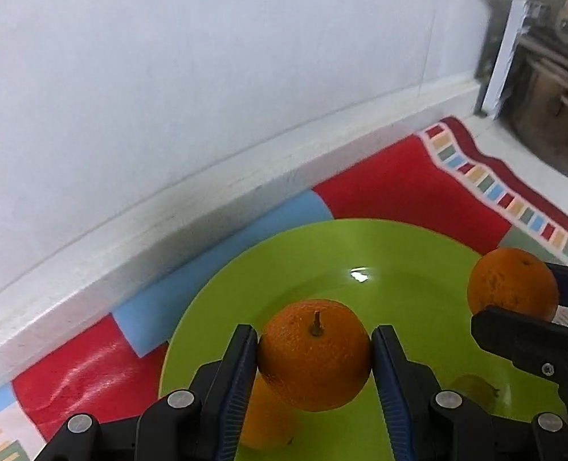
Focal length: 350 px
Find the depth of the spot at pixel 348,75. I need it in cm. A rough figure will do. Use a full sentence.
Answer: The spot at pixel 348,75 has a depth from the camera of 23 centimeters.
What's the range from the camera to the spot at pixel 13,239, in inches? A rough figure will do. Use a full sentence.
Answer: The camera is separated from the spot at pixel 13,239 by 5 inches.
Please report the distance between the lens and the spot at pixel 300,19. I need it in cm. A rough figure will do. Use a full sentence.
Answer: Seen from the camera, the spot at pixel 300,19 lies at a depth of 17 centimeters.
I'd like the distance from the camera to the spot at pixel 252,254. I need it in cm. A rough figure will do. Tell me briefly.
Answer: The depth of the spot at pixel 252,254 is 20 centimeters.
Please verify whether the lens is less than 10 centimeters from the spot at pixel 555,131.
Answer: no
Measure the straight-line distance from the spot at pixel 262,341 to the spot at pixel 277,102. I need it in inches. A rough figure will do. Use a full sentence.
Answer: The straight-line distance between the spot at pixel 262,341 and the spot at pixel 277,102 is 6 inches.
